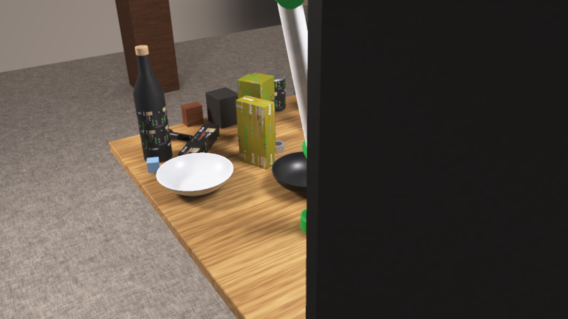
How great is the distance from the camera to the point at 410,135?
1.759ft

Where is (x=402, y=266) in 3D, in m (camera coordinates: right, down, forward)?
(0.152, 0.138, 0.634)

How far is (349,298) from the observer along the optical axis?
1.956 feet

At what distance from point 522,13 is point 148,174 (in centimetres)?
94.7

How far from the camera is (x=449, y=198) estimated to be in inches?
24.86

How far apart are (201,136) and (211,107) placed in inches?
6.40

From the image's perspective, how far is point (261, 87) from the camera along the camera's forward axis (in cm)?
126.2

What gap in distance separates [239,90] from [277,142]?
7.07 inches

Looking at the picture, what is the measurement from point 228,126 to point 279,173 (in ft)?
1.177

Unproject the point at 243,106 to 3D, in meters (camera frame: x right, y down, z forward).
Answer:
(-0.101, -0.132, 1.215)

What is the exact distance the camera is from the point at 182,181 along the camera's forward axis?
1209 millimetres

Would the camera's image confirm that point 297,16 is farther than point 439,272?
Yes

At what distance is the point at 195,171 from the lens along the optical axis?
124.2 cm

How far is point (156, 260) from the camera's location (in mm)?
2409

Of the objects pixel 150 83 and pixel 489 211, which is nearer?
pixel 489 211

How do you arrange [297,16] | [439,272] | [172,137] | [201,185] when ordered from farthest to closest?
[172,137] > [201,185] > [297,16] > [439,272]

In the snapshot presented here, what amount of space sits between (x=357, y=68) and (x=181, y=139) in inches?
39.74

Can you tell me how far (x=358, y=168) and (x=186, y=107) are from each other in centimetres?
104.8

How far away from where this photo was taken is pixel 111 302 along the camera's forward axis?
2.163m

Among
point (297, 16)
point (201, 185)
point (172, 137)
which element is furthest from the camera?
point (172, 137)

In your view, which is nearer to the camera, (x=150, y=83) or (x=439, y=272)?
(x=439, y=272)

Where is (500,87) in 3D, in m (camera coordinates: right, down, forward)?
(0.261, -0.088, 0.595)

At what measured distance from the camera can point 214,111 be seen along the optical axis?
148.2cm
